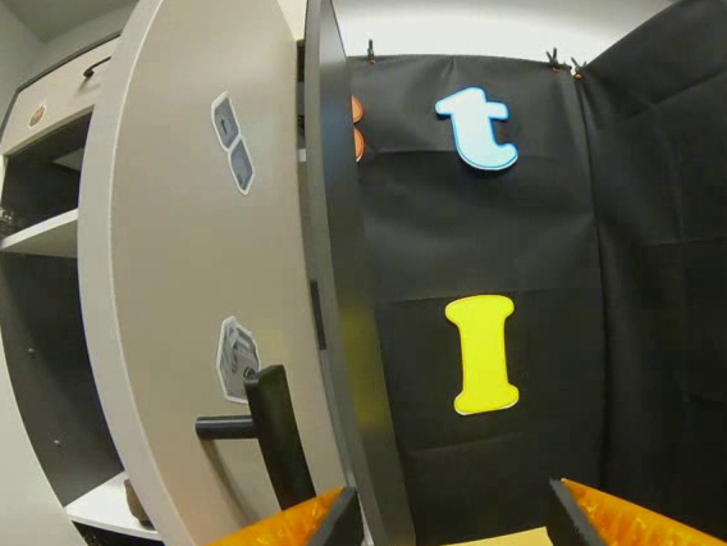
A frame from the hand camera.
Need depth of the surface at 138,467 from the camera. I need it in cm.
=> Looks like 10.2 cm.
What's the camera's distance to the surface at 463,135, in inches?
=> It's roughly 38.3 in from the lens.
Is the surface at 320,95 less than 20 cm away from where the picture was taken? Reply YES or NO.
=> NO
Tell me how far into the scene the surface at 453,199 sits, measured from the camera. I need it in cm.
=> I'd estimate 96.1 cm.
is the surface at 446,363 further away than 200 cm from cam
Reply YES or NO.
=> NO
